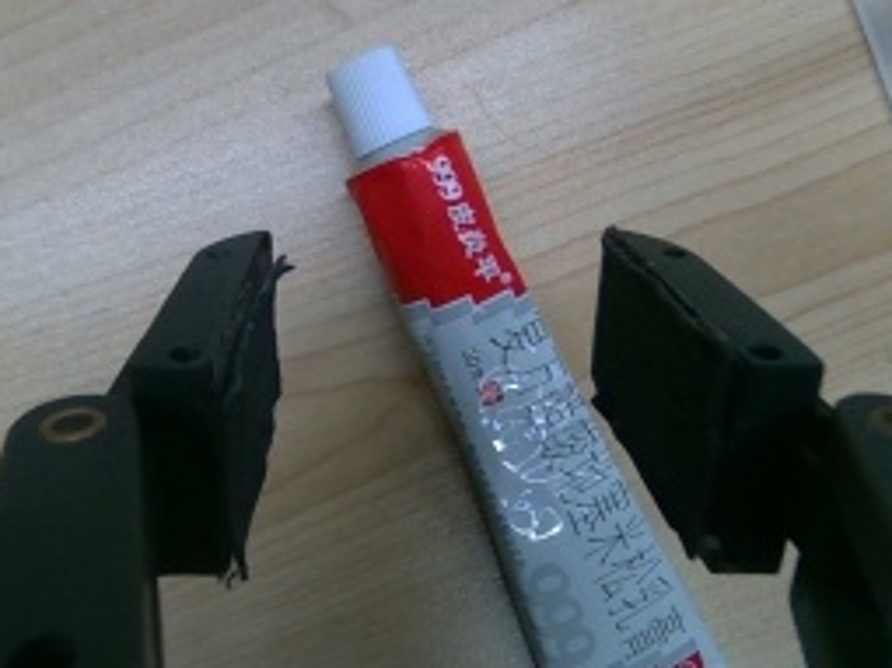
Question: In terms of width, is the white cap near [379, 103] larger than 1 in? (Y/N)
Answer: N

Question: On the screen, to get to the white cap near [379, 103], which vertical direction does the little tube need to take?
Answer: up

